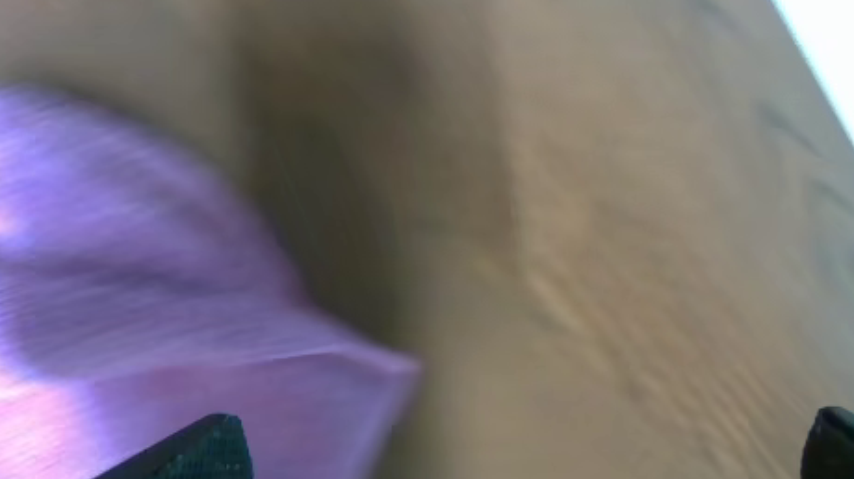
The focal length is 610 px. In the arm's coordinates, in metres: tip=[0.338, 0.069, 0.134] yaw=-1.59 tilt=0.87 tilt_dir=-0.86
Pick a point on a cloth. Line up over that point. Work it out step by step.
Cloth: pixel (121, 323)
Spot straight below the gripper: (282, 366)
Offset right in the image: about -0.039 m
Offset up in the image: about 0.013 m
Image right, in the arm's axes = (cos(yaw), sin(yaw)) = (cos(-1.59), sin(-1.59)) = (-0.019, -1.000)
Image up, in the arm's axes = (-sin(yaw), cos(yaw)) = (1.000, -0.019)
Move = offset right * image right + offset up * image up = -0.039 * (-0.019, -1.000) + 0.013 * (1.000, -0.019) = (0.014, 0.039) m
Target = tip + move = (0.338, 0.069) + (0.014, 0.039) = (0.352, 0.108) m
Length of the move = sqrt(0.014^2 + 0.039^2) = 0.041 m
Lined up already (within 0.02 m)? 0.041 >= 0.02, so no
